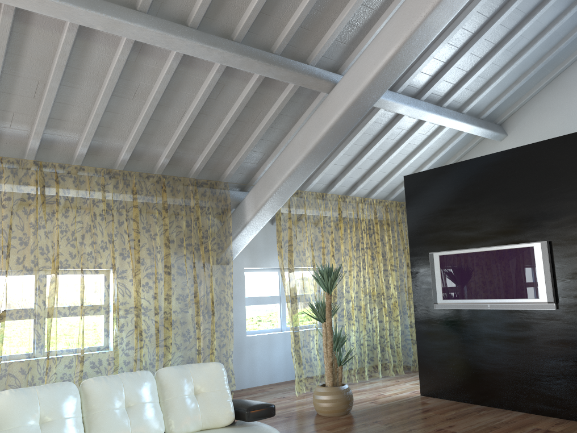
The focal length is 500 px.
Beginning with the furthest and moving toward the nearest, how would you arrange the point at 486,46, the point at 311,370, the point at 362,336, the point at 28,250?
1. the point at 362,336
2. the point at 311,370
3. the point at 28,250
4. the point at 486,46

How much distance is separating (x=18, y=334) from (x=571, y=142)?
30.6ft

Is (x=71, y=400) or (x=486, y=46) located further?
(x=486, y=46)

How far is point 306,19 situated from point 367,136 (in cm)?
216

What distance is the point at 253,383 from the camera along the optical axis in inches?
268

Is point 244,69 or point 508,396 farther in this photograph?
point 508,396

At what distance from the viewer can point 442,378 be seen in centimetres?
563

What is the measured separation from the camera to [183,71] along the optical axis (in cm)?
453

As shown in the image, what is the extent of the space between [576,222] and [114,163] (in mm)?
4548

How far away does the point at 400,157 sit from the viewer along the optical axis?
7023 millimetres

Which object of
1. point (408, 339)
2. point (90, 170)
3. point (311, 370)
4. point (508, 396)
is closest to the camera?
point (508, 396)

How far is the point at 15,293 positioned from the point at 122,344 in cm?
220

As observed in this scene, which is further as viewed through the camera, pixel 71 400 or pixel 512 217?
pixel 512 217

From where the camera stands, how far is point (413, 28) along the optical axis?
4206mm

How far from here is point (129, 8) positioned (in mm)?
3772

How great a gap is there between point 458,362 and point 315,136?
9.49ft

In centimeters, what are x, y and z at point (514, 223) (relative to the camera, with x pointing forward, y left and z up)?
(507, -228, -7)

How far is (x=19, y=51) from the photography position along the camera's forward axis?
12.7 ft

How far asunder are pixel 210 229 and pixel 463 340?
6.19 metres

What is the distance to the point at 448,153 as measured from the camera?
7365 mm

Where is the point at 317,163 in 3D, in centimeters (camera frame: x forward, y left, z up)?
(543, -32, 57)

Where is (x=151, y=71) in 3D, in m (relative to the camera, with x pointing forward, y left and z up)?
(4.43, 1.21, 1.27)

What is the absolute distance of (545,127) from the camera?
6.54m
